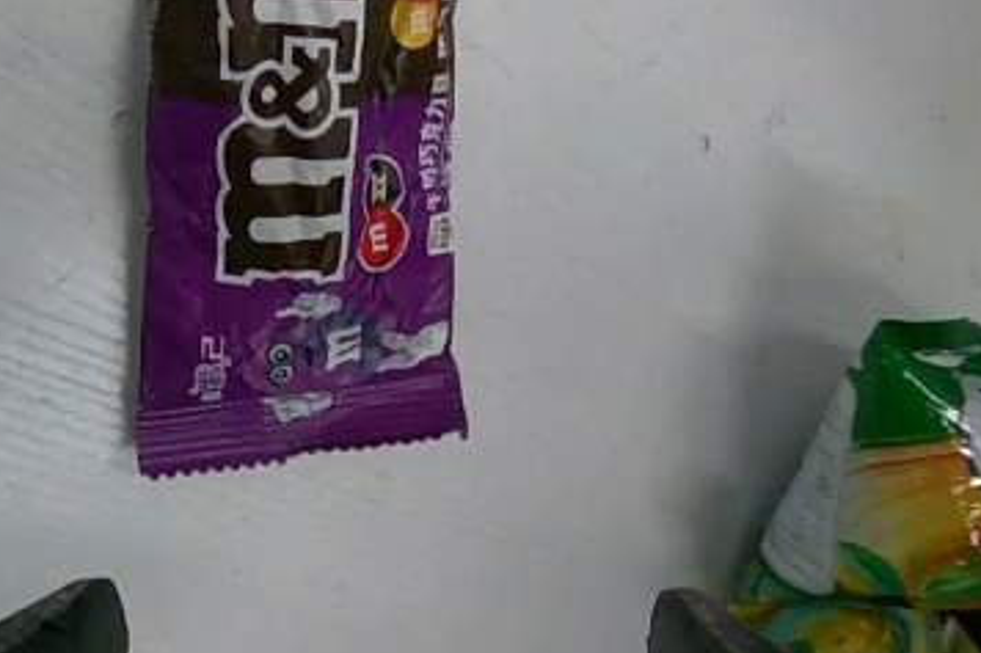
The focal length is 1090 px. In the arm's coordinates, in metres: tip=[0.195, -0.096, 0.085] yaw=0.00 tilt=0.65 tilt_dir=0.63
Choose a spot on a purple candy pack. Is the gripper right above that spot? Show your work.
Purple candy pack: pixel (296, 326)
Spot straight below the gripper: (208, 430)
Gap right in the image ≈ 0.016 m
Gap up in the image ≈ 0.019 m
Image right, in the arm's axes = (cos(yaw), sin(yaw)) = (cos(0.00), sin(0.00)) = (1.000, 0.000)
Image up, in the arm's axes = (-sin(yaw), cos(yaw)) = (0.000, 1.000)
Move = gap right × image right + gap up × image up = 0.016 × (1.000, 0.000) + 0.019 × (0.000, 1.000) = (0.016, 0.019) m
New position = tip + move = (0.195, -0.096) + (0.016, 0.019) = (0.211, -0.077) m
Distance to move = √(0.016² + 0.019²) = 0.025 m
Lined up (within 0.02 m)? 0.025 ≥ 0.02, so no
